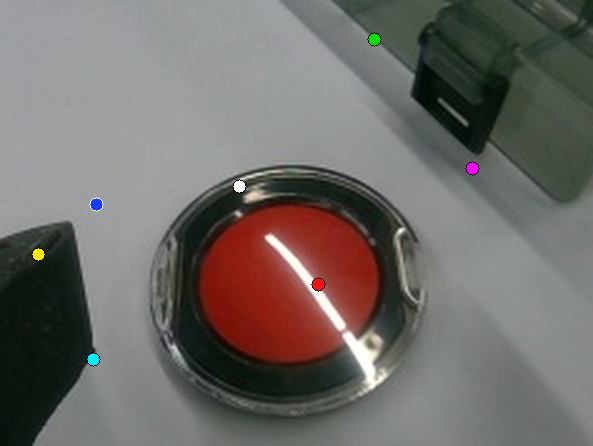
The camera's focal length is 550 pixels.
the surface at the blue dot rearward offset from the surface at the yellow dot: 70 mm
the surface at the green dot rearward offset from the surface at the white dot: 39 mm
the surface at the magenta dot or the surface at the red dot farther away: the surface at the magenta dot
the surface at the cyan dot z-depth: 121 mm
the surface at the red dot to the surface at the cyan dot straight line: 53 mm
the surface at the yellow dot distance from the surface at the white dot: 67 mm
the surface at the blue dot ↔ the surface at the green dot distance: 99 mm
